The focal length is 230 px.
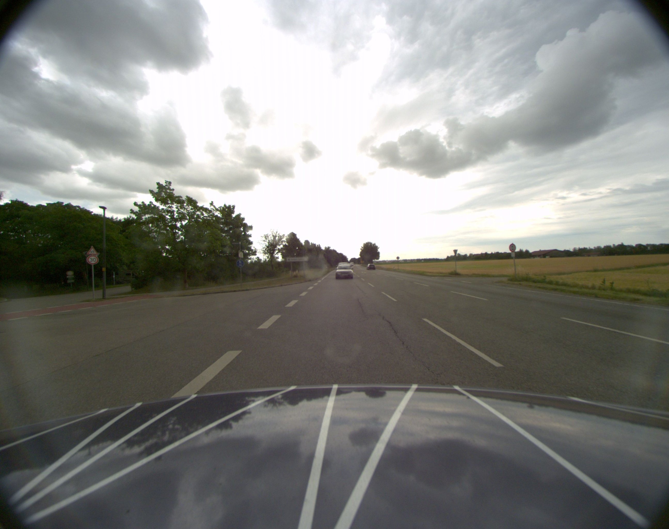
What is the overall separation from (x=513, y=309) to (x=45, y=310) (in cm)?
2199

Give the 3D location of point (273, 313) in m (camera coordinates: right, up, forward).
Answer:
(-2.14, -1.61, 8.12)

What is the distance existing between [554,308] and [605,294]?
18.1ft

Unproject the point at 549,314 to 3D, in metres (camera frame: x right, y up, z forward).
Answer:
(6.47, -1.43, 7.13)

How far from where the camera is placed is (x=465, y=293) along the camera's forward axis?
12230mm

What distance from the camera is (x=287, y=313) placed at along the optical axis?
817cm

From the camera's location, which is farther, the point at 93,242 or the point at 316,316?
the point at 93,242

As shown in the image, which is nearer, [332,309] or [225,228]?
[332,309]

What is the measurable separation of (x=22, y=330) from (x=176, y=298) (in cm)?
711

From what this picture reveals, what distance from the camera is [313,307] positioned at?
892 cm

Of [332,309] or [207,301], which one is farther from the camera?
[207,301]

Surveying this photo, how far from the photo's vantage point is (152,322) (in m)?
7.84

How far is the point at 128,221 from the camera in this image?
49810mm

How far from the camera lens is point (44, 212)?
1330 inches

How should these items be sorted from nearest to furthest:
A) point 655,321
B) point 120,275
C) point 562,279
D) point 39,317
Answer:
point 655,321 → point 39,317 → point 562,279 → point 120,275

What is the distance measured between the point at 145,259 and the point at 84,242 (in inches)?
757

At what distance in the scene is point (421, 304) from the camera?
9089mm

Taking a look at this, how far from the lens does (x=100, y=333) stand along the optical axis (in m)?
6.74

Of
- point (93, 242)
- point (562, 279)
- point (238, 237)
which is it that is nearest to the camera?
point (562, 279)

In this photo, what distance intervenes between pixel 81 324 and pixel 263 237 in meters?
34.1

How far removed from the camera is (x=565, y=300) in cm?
939

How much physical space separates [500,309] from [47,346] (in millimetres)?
12680

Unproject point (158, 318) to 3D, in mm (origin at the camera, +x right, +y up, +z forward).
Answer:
(-6345, -1845, 8424)
